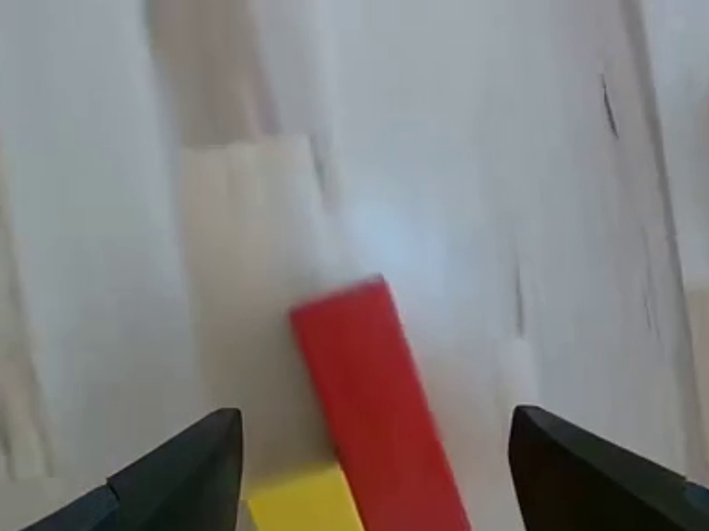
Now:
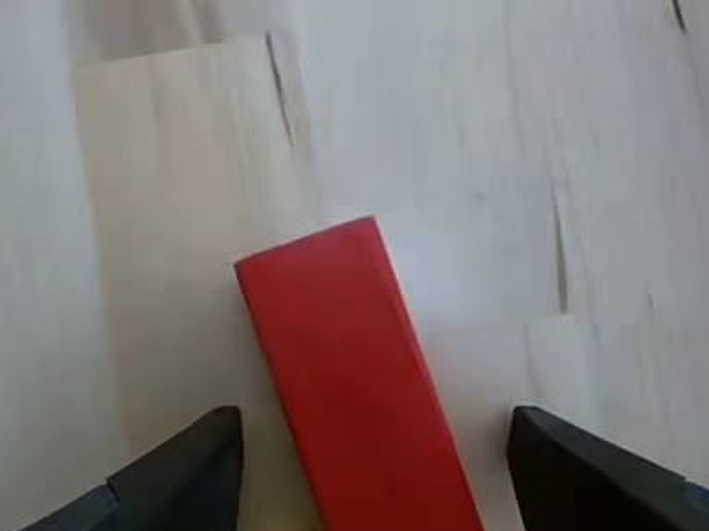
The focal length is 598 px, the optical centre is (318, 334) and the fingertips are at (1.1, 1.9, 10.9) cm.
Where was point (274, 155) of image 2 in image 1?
[315, 221]
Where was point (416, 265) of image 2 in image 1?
[415, 299]
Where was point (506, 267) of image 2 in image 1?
[480, 302]
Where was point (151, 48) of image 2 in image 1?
[226, 142]
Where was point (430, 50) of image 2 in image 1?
[431, 146]
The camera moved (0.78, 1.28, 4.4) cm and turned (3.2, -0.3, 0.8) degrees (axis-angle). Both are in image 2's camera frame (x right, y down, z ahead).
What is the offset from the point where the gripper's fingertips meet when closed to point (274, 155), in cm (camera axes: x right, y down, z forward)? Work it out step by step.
In image 1: (315, 221)
Lens distortion: small
With the camera's turn undone = (315, 221) rotated by (-3.2, 0.3, -0.8) degrees = (317, 255)
Shift in y = 255 - 155 = 100 px
Pixels from centre = 255 - 334 = -79 px
Depth = (focal length * move down - pixels from centre * move ahead) / shift = (598 * 1.28 - (-79) * 4.4) / 100 = (765.44 - (-347.6)) / 100 = 1113.04 / 100 = 11.1 cm
Right of the camera = (x - centre x) * depth / focal length = (274 - 318) * 11.1 / 598 = -0.8 cm
Down from the camera = (y - centre y) * depth / focal length = (155 - 334) * 11.1 / 598 = -3.3 cm
From the fingertips = (right, down, depth) - fingertips = (-0.8, -3.3, 11.1) - (1.1, 1.9, 10.9) = (-1.9, -5.2, 0.2) cm
Would the fingertips close on that exact spot? no
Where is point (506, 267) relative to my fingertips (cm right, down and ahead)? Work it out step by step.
In image 1: (480, 302)
Lens distortion: small
With the camera's turn undone = (480, 302) rotated by (-3.2, 0.3, -0.8) degrees = (483, 333)
Shift in y = 333 - 267 = 66 px
Pixels from centre = 333 - 334 = -1 px
Depth = (focal length * move down - pixels from centre * move ahead) / shift = (598 * 1.28 - (-1) * 4.4) / 66 = (765.44 - (-4.4)) / 66 = 769.84 / 66 = 11.7 cm
Right of the camera = (x - centre x) * depth / focal length = (506 - 318) * 11.7 / 598 = 3.7 cm
Down from the camera = (y - centre y) * depth / focal length = (267 - 334) * 11.7 / 598 = -1.3 cm
From the fingertips = (right, down, depth) - fingertips = (3.7, -1.3, 11.7) - (1.1, 1.9, 10.9) = (2.6, -3.2, 0.8) cm
Would the fingertips close on that exact spot? no
